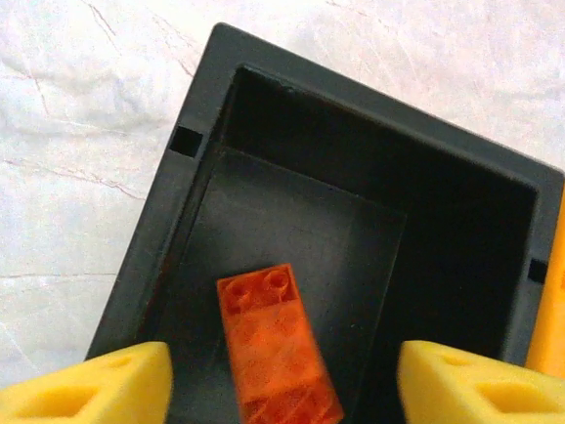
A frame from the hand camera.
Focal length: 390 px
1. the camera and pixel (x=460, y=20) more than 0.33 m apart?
Nope
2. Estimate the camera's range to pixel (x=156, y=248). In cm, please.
9.4 cm
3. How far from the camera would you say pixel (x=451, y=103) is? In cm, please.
20.9 cm
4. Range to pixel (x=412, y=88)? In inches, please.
8.1 in
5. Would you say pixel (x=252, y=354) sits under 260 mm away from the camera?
Yep
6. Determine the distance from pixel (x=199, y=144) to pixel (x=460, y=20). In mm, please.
193 mm
